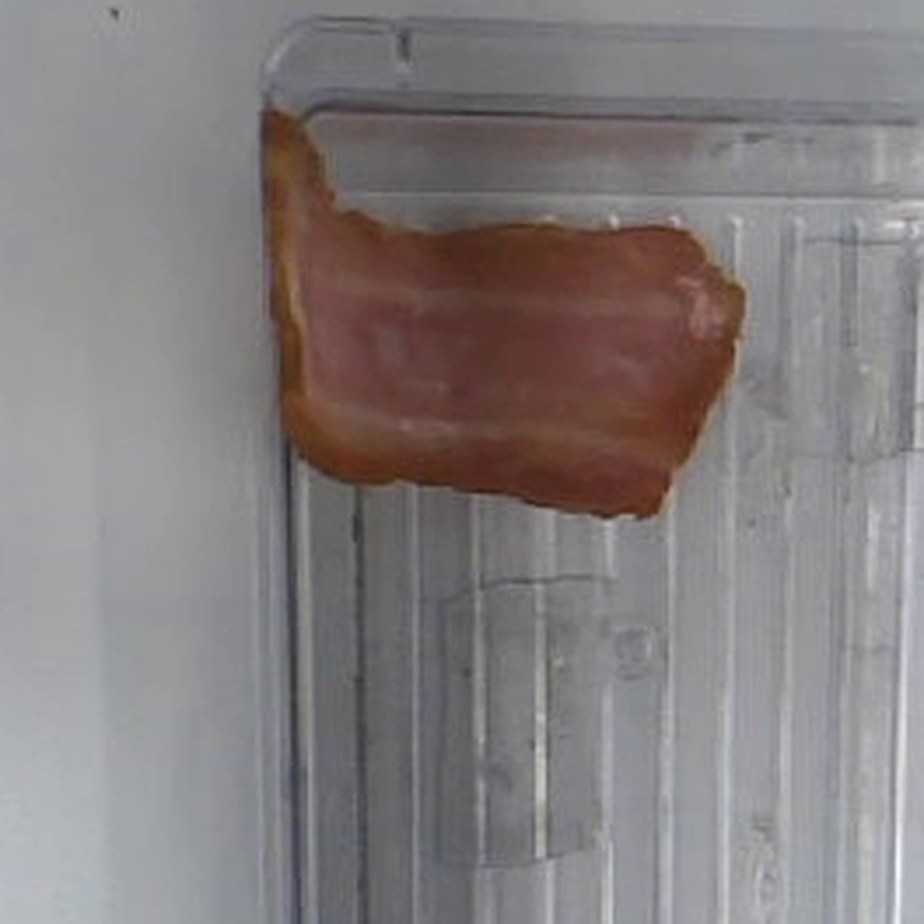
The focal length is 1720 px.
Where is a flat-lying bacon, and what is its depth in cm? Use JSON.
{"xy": [537, 362], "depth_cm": 29.6}
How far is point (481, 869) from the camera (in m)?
0.31
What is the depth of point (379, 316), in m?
0.29
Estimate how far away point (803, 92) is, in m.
0.27
